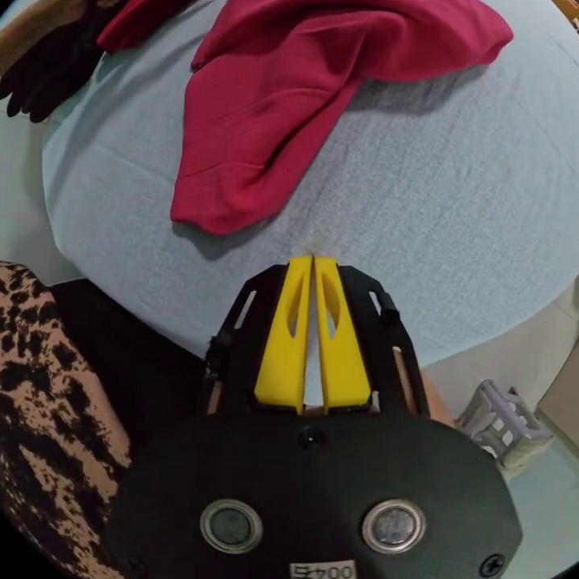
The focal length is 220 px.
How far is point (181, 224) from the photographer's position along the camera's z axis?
0.25 meters

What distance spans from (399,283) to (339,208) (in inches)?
4.17

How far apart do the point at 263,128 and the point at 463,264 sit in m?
0.26

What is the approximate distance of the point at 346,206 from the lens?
215mm

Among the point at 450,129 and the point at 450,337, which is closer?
the point at 450,129

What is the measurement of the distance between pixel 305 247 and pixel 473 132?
25.6cm

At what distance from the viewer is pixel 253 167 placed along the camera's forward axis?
0.632 feet

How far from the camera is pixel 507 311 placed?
20.8 centimetres

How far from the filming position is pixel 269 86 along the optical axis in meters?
0.16

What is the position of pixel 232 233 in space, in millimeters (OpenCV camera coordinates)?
(-65, -63, 243)

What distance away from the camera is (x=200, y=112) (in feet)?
0.62

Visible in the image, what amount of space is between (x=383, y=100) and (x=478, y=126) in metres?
0.13

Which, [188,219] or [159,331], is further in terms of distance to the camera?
[159,331]

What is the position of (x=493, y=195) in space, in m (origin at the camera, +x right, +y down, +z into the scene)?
(0.243, -0.110, 0.177)

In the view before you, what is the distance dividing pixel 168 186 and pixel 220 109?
115 millimetres

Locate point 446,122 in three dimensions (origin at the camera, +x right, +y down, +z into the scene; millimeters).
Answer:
(178, -193, 168)

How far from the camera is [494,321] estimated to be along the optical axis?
0.706ft

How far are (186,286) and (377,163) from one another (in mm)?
270

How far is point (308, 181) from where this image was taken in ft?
0.70

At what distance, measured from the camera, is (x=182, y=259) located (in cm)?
26.4
